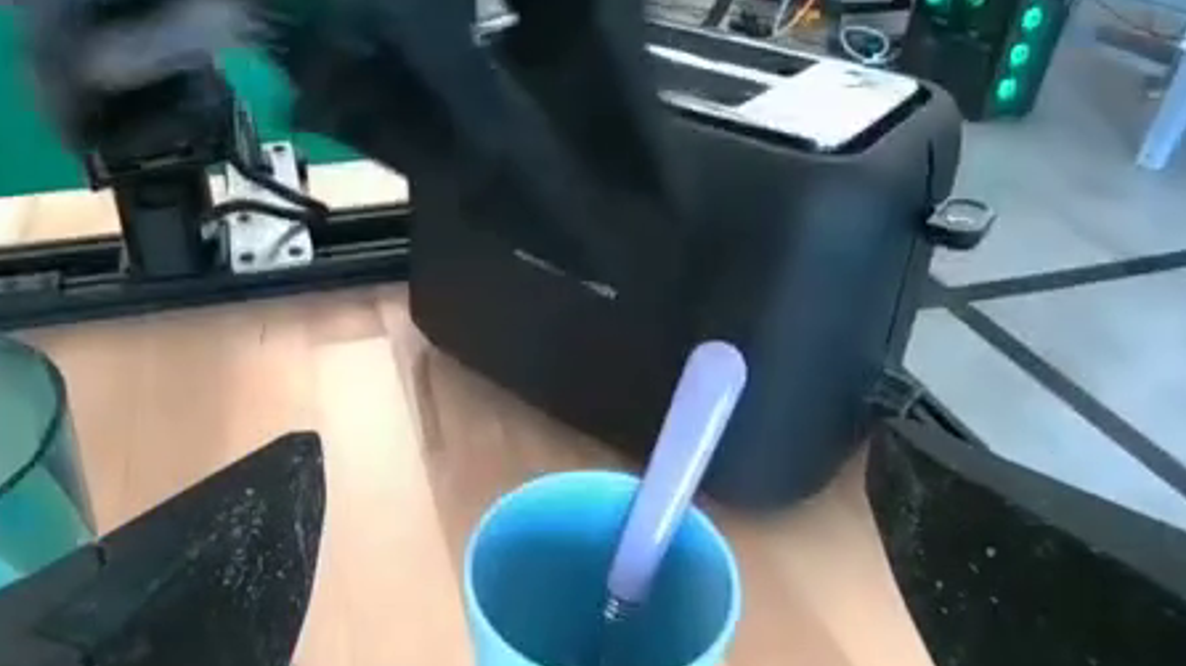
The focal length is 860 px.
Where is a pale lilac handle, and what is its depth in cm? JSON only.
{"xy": [675, 473], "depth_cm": 26.6}
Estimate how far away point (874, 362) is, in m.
0.374
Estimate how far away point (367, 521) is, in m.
0.400
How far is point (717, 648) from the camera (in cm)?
22.7
